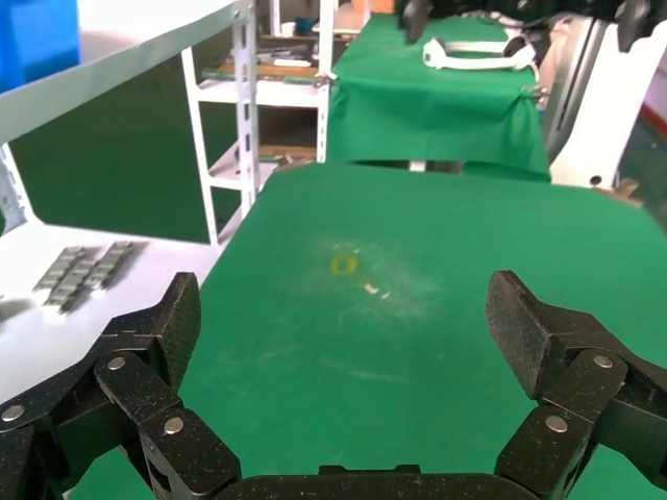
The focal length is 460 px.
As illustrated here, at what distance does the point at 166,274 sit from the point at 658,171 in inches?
139.73

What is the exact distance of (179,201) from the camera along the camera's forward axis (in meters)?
2.405

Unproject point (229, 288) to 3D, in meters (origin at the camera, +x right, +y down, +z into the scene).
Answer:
(-0.124, 0.045, 0.533)

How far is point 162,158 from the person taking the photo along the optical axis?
9.163 feet

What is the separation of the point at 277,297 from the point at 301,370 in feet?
0.359

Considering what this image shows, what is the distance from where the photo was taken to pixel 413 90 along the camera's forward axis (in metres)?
1.343

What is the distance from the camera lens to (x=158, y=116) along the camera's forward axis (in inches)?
132.66

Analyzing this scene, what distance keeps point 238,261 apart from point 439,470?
0.335 meters

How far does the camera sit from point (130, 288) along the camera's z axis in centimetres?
70.3

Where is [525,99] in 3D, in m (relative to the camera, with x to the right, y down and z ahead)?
(0.541, -0.426, 1.309)

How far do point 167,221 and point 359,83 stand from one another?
52.10 inches

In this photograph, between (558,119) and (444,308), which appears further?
(558,119)

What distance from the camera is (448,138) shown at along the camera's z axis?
4.660ft

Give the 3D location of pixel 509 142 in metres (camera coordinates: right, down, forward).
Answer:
(0.522, -0.322, 1.382)

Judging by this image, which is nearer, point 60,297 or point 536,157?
point 60,297

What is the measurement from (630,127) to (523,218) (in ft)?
5.237

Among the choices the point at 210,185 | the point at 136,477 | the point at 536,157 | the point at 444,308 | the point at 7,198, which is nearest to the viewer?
the point at 136,477

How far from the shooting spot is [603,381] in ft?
0.331

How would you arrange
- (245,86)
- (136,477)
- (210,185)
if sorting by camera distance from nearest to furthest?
(136,477)
(245,86)
(210,185)

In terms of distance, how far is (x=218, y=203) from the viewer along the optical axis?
217.7cm

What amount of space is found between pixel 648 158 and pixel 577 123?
6.195 ft

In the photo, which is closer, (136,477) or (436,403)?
(136,477)

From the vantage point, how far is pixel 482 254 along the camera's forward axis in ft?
2.021
